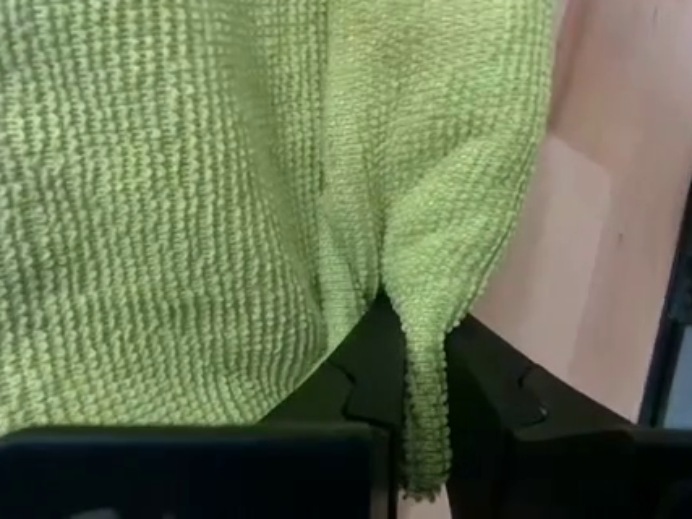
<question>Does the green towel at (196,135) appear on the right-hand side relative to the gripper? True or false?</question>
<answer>False.</answer>
